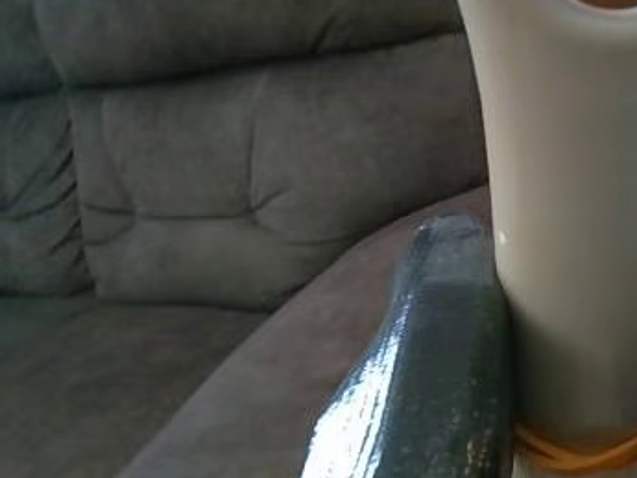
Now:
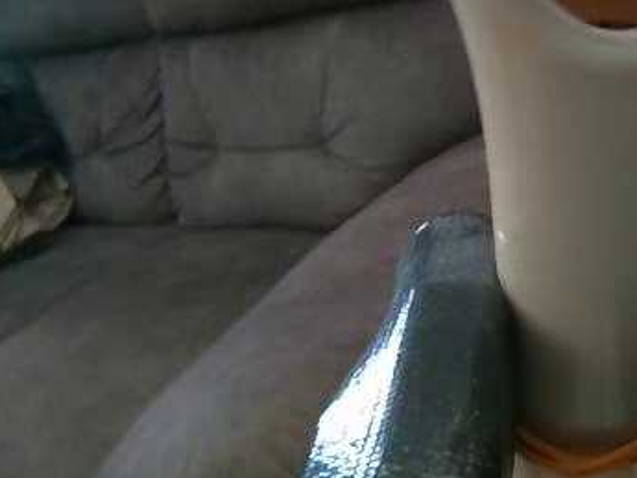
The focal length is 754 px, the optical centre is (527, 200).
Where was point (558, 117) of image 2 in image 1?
moved
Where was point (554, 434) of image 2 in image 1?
on the gripper
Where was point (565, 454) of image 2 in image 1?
moved
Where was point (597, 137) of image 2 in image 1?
moved
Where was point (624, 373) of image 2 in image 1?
on the gripper
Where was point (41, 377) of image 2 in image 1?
out of view
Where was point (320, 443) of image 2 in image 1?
on the gripper
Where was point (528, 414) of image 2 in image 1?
on the gripper
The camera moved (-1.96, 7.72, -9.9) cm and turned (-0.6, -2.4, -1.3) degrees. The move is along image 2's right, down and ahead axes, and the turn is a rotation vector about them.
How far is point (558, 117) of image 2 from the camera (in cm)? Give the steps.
Same point in image 1: it moved, so can't triangulate
Depth by eye ≈ 6.1 cm
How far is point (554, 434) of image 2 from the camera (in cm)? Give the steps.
Same point in image 1: it moves with the camera, so can't triangulate
Depth by eye ≈ 8.2 cm
